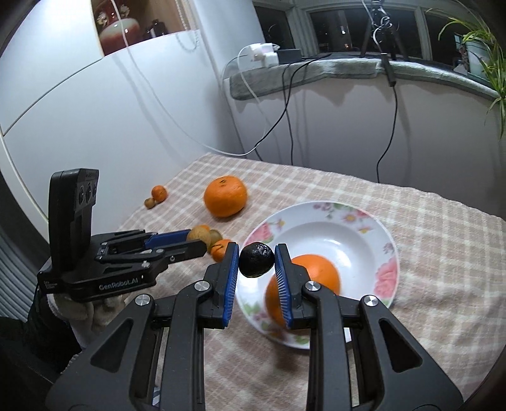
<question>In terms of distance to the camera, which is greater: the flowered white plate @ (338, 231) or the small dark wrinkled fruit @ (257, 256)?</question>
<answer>The flowered white plate</answer>
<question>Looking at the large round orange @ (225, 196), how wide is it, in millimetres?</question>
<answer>72 mm</answer>
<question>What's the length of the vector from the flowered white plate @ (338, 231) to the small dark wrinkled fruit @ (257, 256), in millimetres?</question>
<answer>152 mm</answer>
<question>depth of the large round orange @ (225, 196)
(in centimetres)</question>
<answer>30.2 cm</answer>
